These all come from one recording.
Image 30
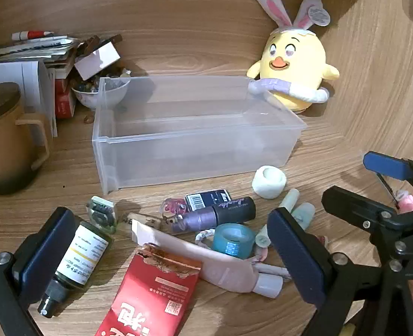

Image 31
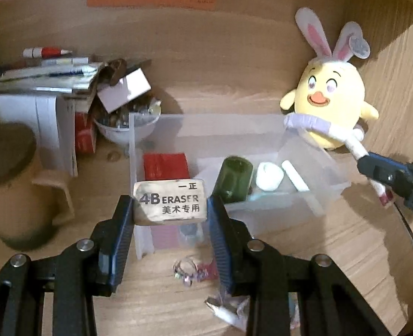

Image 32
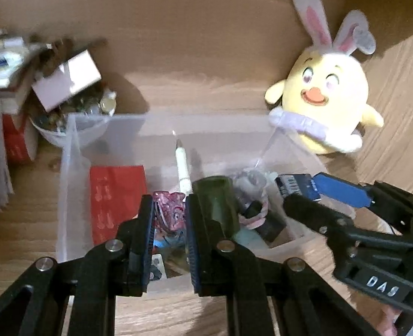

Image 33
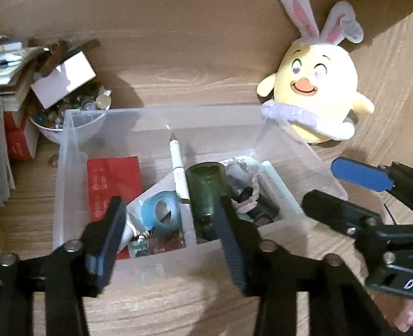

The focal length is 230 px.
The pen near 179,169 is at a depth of 8.9 inches.
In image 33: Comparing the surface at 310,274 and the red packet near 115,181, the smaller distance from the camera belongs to the surface at 310,274.
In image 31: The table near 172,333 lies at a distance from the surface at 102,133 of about 11.2 inches.
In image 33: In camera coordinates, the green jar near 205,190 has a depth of 8.6 inches.
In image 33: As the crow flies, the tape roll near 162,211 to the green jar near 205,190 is 1.8 inches.
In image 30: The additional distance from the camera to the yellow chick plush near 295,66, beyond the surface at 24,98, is 6.7 inches.
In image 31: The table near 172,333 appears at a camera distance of 6.7 inches.
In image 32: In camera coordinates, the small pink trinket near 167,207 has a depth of 5.2 inches.
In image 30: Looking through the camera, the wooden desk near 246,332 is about 6.3 inches away.
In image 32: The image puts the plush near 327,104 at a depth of 12.1 inches.
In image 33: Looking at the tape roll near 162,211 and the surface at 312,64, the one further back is the surface at 312,64.
